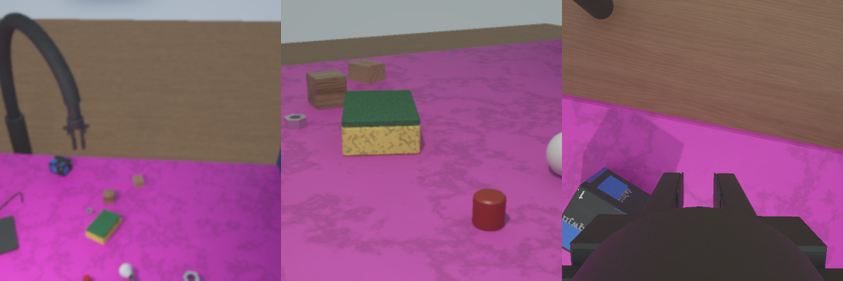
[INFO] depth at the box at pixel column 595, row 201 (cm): 18
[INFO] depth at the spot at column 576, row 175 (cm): 22
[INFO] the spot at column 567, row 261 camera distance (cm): 24
